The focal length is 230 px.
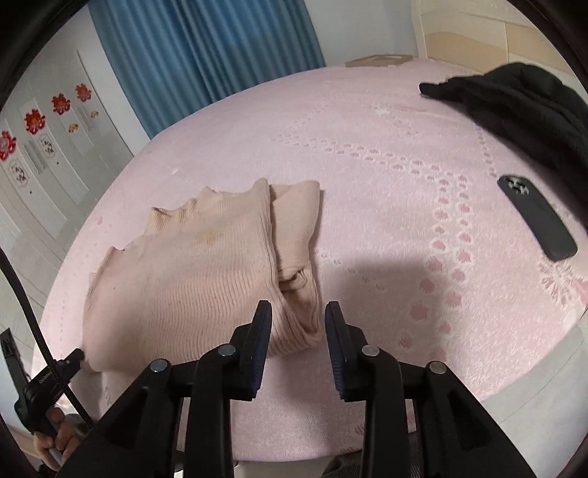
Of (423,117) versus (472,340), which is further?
(423,117)

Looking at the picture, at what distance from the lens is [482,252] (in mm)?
165

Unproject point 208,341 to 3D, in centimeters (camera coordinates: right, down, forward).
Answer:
(-7.5, 7.7, 17.2)

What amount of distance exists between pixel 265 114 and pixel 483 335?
732mm

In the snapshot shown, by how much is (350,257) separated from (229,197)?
0.642 ft

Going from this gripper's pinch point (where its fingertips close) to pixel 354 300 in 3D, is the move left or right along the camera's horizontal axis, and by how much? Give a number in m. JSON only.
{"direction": "right", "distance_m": 0.046}

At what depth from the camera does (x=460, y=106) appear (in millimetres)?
379

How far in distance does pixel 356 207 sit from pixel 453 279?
132mm

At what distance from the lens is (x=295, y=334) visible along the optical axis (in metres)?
0.156

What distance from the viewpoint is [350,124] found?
15.86 inches

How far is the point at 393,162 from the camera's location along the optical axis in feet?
0.941

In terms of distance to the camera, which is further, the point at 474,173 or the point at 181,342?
the point at 474,173

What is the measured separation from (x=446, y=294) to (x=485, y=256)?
0.205 feet

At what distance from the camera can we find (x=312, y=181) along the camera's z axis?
268 millimetres

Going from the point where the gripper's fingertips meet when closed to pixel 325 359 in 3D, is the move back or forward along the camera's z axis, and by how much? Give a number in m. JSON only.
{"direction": "forward", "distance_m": 0.027}

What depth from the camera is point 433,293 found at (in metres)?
0.162

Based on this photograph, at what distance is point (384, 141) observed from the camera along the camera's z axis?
329 millimetres

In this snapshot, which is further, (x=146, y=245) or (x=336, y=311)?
(x=146, y=245)

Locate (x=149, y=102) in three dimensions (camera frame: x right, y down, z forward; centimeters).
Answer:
(-143.4, -143.2, 151.0)

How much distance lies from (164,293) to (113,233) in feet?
1.323

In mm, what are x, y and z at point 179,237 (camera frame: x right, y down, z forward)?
(-161, -18, 280)

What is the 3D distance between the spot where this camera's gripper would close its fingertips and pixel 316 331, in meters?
0.049

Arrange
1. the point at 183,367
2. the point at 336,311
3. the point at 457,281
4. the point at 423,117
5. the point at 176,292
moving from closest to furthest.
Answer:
the point at 183,367
the point at 336,311
the point at 457,281
the point at 176,292
the point at 423,117

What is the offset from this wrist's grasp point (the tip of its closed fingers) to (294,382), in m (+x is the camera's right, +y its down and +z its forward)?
(-0.004, 0.062, 0.022)

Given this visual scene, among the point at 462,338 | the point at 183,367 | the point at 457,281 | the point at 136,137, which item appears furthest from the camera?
the point at 136,137

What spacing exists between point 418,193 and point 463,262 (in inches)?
4.06

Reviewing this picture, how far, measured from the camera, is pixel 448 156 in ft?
0.877
